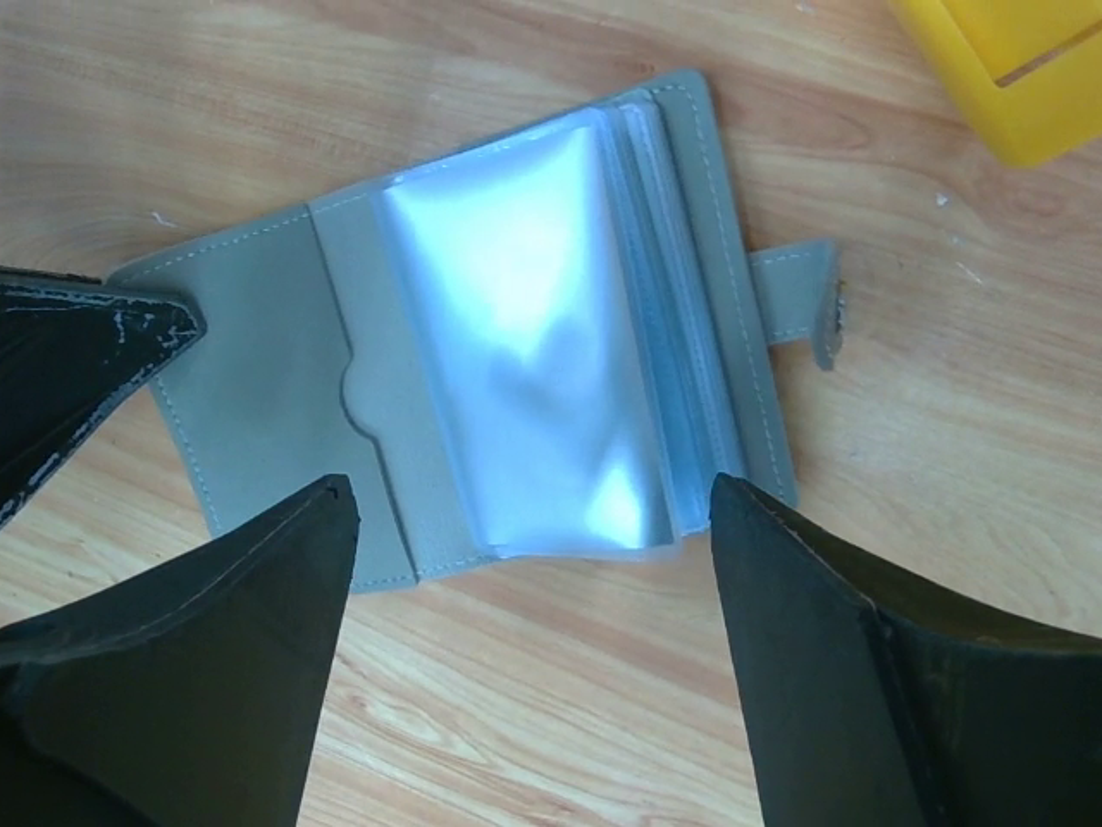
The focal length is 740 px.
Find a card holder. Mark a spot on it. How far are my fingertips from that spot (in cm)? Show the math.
Where the fingertips would meet: at (501, 499), depth ≈ 14.9 cm
Card holder: at (486, 343), depth ≈ 17.4 cm
Ahead = object depth − fingertip depth = 17.4 − 14.9 = 2.5 cm
Right of the fingertips ≈ -0.5 cm
Down from the fingertips ≈ -3.3 cm
Total distance = √(ahead² + right² + down²) = √(2.5² + (-0.5)² + (-3.3)²) = 4.2 cm
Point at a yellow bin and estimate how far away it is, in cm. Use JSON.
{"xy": [1058, 68], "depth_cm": 11.4}
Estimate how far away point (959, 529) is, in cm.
17.4
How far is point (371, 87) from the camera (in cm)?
17.8
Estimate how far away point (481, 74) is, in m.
0.172
